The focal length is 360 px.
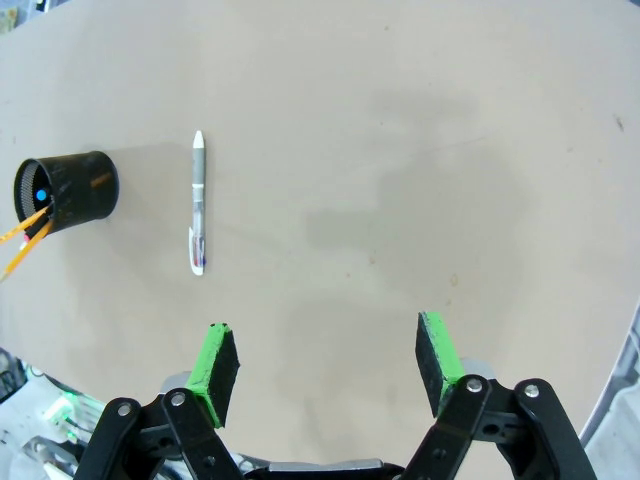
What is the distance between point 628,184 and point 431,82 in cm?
22.1

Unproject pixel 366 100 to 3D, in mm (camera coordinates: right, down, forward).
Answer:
(39, -126, 292)

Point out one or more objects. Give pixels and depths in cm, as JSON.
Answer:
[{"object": "black marker", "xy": [40, 196], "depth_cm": 31.0}]

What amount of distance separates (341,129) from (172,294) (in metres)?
0.25

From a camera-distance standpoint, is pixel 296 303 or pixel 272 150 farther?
pixel 296 303

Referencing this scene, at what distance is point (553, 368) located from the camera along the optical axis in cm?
31.9

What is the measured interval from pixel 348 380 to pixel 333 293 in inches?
3.98

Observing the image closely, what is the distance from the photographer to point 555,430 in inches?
2.76

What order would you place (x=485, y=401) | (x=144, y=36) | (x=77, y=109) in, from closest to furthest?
1. (x=485, y=401)
2. (x=144, y=36)
3. (x=77, y=109)

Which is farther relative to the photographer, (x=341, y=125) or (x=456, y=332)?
(x=456, y=332)

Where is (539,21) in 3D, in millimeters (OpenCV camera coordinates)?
(199, -205, 240)

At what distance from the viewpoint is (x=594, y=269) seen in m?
0.29

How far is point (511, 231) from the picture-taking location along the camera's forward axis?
0.970ft

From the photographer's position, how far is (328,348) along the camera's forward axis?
0.36m

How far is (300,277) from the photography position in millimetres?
345

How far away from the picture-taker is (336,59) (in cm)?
28.7

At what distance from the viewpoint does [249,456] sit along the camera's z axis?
0.43m

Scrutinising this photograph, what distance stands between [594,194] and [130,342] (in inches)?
21.67
